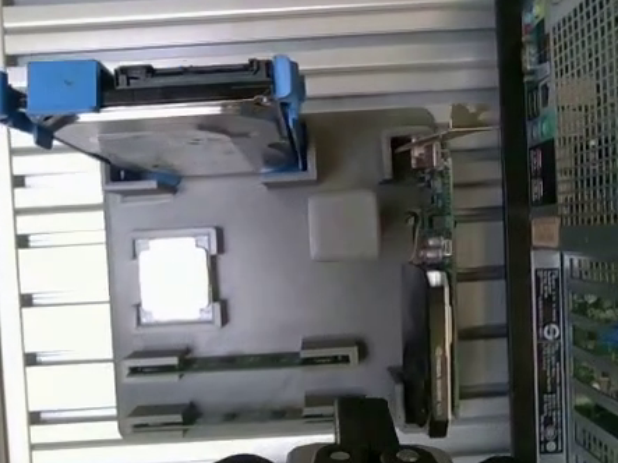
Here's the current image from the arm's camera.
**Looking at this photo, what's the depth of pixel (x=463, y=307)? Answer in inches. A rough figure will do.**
approximately 14 inches

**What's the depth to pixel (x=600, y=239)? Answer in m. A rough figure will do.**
approximately 0.26 meters

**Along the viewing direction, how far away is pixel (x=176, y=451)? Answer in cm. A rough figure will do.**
approximately 37 centimeters

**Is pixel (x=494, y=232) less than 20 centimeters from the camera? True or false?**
false

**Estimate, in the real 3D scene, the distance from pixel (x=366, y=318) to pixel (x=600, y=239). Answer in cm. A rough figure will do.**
approximately 15 centimeters

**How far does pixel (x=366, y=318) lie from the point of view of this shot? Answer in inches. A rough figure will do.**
approximately 14 inches

